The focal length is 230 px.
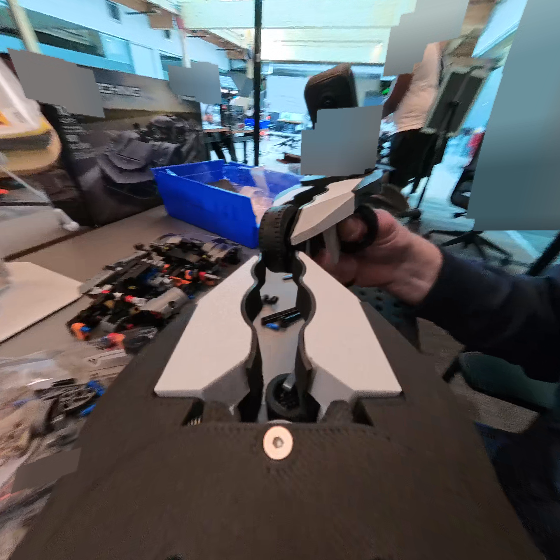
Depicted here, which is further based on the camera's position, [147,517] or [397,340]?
[397,340]

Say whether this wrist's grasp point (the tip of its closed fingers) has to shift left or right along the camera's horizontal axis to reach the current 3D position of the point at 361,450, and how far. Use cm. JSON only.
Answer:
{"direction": "right", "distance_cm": 1.7}

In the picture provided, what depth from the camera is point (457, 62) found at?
4.663 meters

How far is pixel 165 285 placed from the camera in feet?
0.920

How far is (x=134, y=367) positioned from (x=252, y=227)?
370 millimetres

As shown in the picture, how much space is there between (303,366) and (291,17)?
21.582 ft

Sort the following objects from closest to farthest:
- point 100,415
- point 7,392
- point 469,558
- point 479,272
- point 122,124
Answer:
point 469,558
point 100,415
point 7,392
point 479,272
point 122,124

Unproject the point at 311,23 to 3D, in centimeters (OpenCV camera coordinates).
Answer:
(59.5, -481.6, 441.6)

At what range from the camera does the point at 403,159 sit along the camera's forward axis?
1838 mm

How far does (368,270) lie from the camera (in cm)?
25.4

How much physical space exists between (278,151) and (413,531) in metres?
5.428

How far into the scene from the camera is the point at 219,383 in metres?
0.065

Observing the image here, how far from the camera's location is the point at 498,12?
4105 millimetres

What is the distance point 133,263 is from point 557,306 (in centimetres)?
47.4

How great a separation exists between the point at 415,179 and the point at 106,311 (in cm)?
256.2

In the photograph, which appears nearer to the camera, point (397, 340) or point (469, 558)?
point (469, 558)

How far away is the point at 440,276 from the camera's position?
257 millimetres

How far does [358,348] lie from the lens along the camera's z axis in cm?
7.5

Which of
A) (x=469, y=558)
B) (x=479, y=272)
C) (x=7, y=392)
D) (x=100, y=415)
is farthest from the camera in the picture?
(x=479, y=272)

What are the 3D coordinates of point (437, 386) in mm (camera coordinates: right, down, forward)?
(43, 29, 64)

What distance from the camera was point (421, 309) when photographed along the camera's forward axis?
280 millimetres

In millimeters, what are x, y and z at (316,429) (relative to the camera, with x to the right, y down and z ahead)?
(8, 33, 51)

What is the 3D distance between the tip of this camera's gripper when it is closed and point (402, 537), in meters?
0.129

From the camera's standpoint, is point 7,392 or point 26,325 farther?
point 26,325

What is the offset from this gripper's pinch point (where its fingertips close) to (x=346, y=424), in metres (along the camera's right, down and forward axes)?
(0.015, 0.048, -0.099)

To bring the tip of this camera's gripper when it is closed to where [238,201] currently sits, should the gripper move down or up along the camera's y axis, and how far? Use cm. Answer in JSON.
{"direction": "up", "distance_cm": 12.0}

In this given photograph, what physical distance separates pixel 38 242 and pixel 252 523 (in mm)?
582
